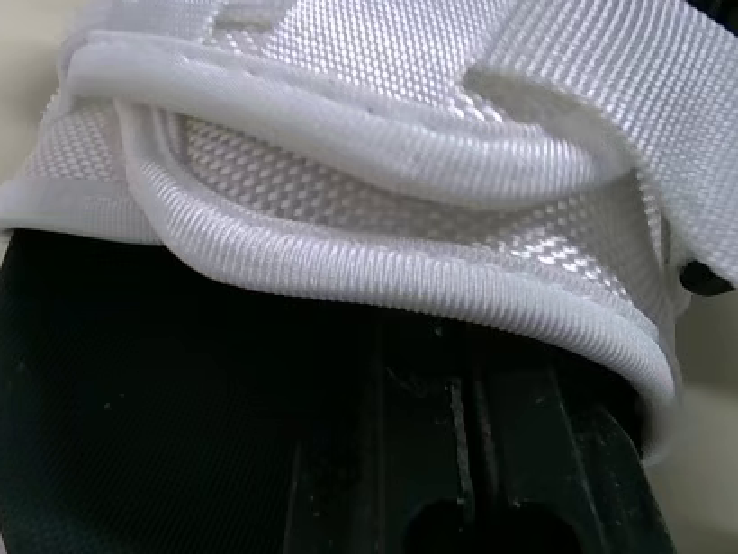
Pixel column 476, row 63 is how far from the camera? approx. 6.7 centimetres
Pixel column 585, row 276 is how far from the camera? approx. 6.6 centimetres
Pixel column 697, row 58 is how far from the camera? approx. 7.1 centimetres
